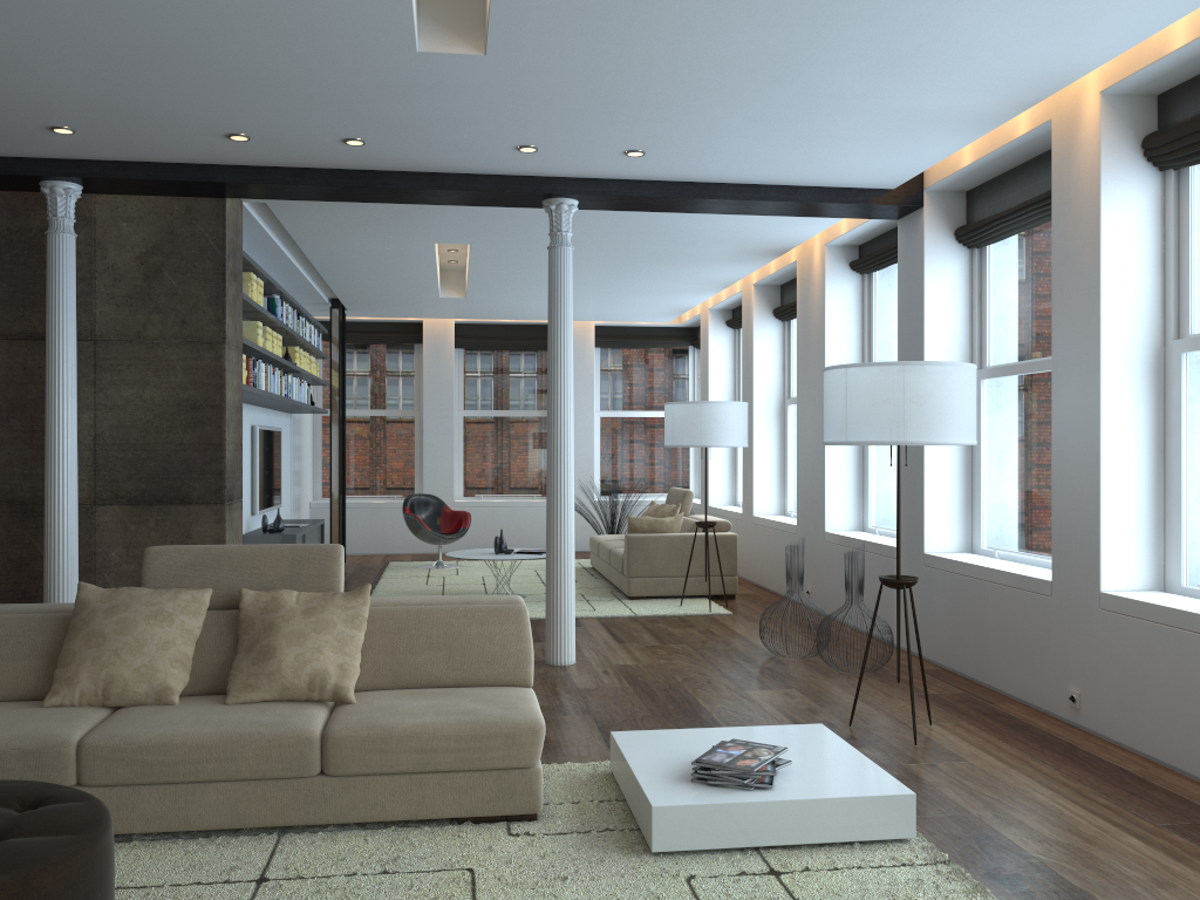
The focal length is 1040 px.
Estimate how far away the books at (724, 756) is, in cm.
368.6
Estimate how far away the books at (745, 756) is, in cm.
367.4
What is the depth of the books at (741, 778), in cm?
367.4
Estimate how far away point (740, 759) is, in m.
3.67
